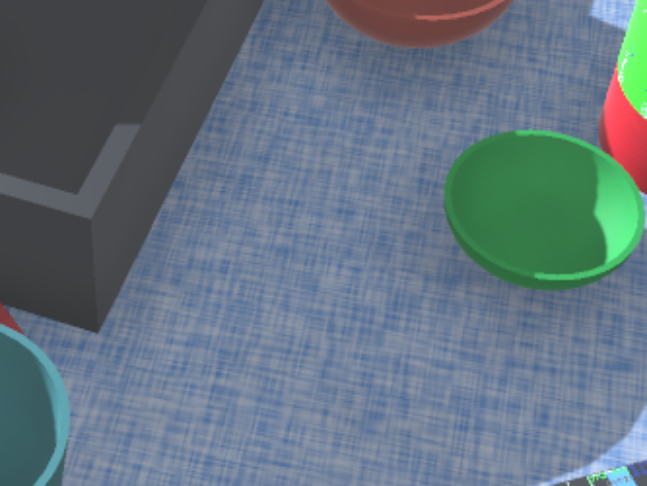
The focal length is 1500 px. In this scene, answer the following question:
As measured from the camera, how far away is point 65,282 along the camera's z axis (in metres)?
0.608

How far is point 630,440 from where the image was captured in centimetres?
61.7

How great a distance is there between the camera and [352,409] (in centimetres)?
61.5

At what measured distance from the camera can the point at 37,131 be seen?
69.6 cm
